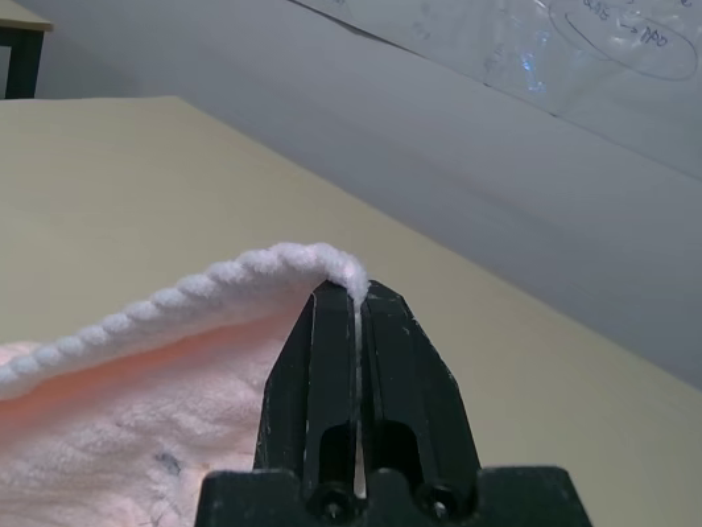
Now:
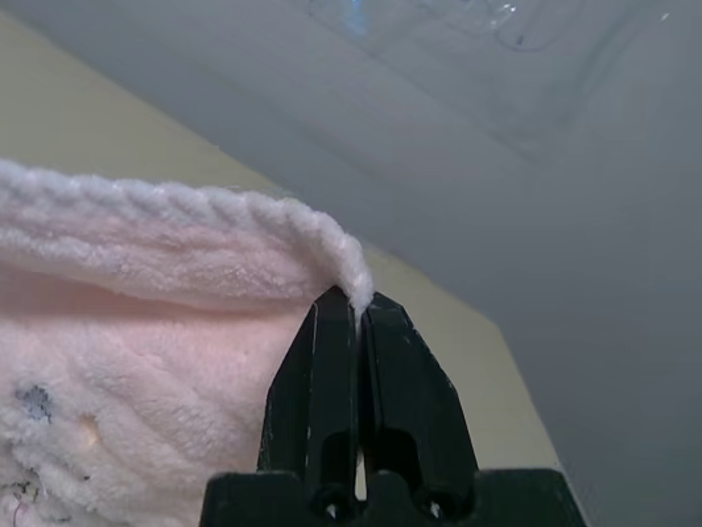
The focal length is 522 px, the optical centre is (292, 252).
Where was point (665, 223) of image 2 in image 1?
out of view
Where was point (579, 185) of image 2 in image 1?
out of view
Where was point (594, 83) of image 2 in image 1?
out of view
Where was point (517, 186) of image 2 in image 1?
out of view
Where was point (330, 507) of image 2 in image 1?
on the gripper
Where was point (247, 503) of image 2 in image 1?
on the gripper
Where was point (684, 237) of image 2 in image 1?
out of view
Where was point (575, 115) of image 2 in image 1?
out of view
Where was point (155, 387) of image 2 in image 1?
hidden
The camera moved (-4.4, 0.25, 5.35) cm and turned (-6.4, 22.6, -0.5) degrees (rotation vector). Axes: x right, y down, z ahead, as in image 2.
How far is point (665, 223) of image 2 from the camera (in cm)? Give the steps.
Match in image 1: out of view, so can't triangulate
Depth ≈ 86.3 cm
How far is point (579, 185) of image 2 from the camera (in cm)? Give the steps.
Match in image 1: out of view, so can't triangulate
Depth ≈ 84.6 cm
